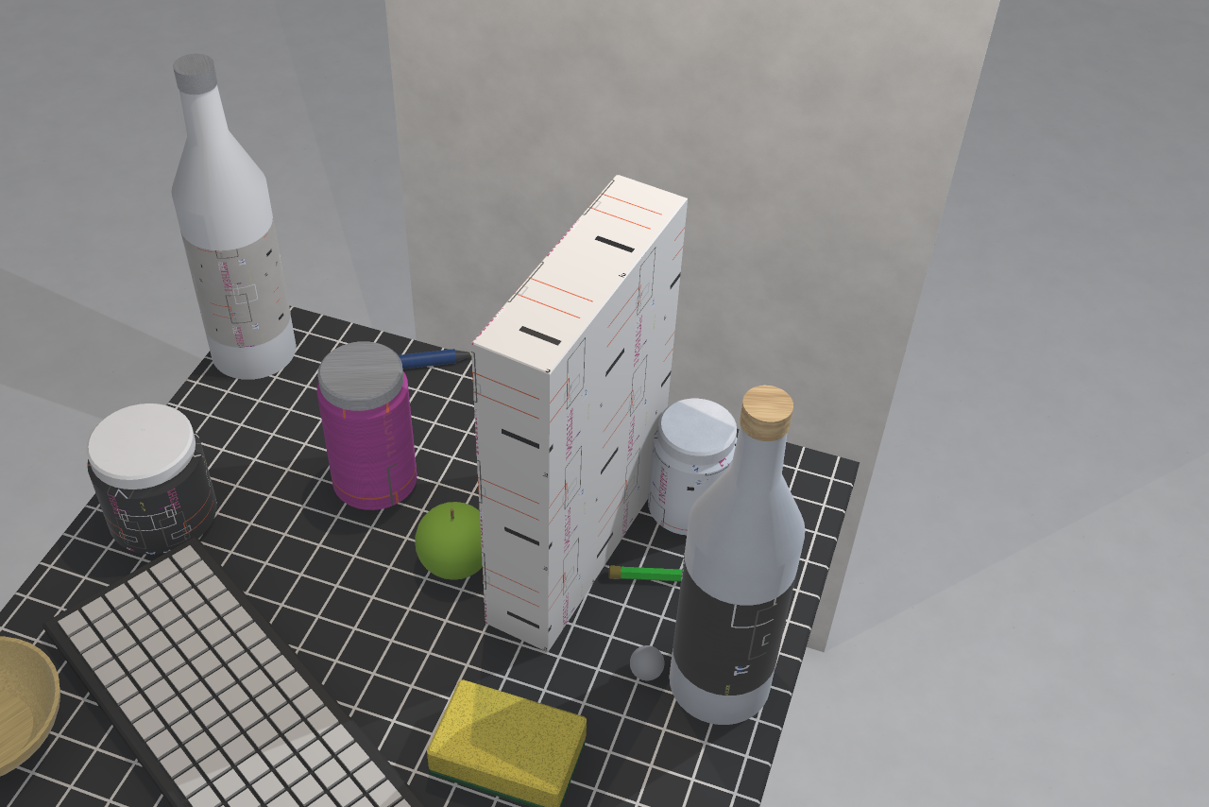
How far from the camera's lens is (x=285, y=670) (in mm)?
995

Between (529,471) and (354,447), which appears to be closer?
(529,471)

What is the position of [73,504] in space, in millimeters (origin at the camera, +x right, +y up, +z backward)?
(-817, -155, -2092)

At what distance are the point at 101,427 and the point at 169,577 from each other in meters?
0.127

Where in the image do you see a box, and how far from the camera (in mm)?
(574,405), 879 mm

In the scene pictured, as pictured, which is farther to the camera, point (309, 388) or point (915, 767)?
point (915, 767)

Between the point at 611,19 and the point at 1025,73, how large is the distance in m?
1.944

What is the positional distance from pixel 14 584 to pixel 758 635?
56.88 inches

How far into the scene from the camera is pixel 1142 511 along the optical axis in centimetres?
215.4

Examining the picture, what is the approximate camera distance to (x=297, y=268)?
248.7 centimetres

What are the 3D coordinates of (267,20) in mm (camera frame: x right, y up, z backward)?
(-759, 864, -3067)

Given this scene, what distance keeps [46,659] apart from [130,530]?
0.407 feet

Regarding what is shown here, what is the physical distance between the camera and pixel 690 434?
3.458 feet

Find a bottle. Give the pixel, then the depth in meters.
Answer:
[739,572], 0.862 meters

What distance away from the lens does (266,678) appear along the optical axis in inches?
38.95

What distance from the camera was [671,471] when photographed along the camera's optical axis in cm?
106.0

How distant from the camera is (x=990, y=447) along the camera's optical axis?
2239 mm

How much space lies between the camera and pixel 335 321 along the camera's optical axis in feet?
4.190
